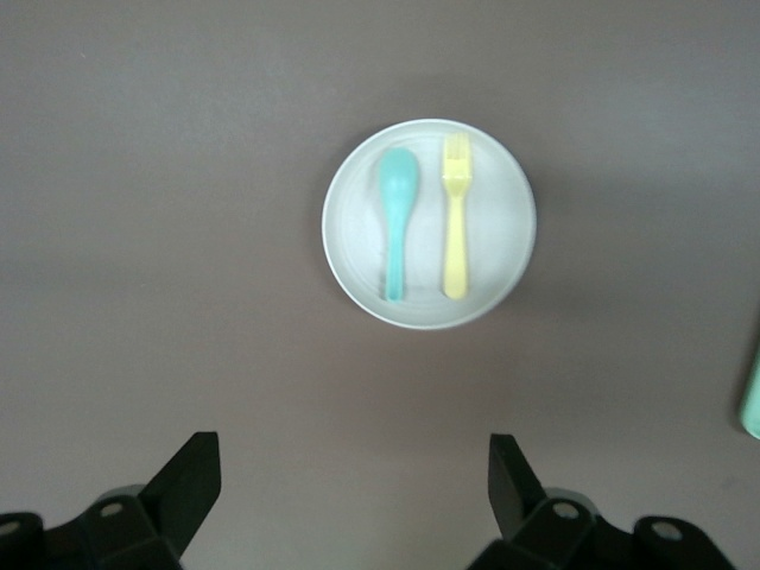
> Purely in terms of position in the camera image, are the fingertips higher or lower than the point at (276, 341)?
lower
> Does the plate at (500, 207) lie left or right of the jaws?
right
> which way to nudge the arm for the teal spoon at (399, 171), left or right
right
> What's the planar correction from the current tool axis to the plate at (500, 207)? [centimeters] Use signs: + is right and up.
[12.1, 11.7]
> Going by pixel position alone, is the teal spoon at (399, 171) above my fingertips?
yes
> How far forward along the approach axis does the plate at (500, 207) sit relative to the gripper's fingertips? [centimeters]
28.5
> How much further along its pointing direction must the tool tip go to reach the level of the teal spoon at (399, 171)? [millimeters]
271
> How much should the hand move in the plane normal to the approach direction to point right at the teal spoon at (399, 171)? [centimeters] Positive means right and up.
[2.4, 14.7]
